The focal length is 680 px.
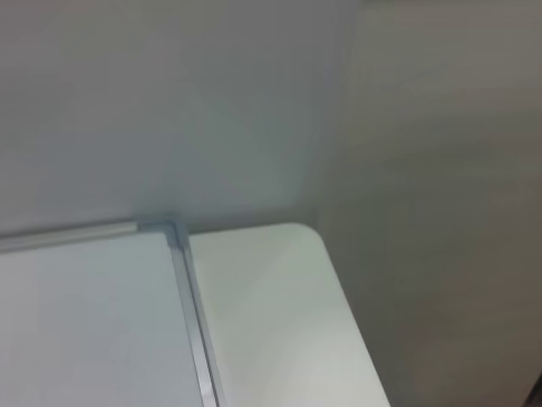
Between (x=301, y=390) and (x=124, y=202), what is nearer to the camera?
(x=301, y=390)

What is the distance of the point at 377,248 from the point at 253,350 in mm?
311

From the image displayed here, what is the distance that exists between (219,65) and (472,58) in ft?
0.85

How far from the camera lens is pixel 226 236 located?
0.69 metres

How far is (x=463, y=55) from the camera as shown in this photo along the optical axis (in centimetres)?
65.3

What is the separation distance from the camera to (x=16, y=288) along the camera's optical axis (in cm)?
62.4

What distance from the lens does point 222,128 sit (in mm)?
608

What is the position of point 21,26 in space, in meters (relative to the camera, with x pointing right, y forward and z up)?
(-0.181, 0.491, 0.129)

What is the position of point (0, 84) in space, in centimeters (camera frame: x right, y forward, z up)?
(-20.9, 52.3, 9.2)

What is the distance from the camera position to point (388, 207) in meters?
0.80

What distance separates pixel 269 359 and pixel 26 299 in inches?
8.92

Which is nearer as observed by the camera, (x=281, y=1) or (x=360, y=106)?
(x=281, y=1)

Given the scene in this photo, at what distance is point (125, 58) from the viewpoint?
530 millimetres

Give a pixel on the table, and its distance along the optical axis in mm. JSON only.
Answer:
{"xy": [274, 341], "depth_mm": 599}

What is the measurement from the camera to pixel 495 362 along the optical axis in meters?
1.18

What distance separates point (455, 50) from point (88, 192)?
370 millimetres

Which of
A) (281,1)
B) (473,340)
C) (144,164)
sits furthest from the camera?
(473,340)

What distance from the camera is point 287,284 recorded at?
65.0 cm
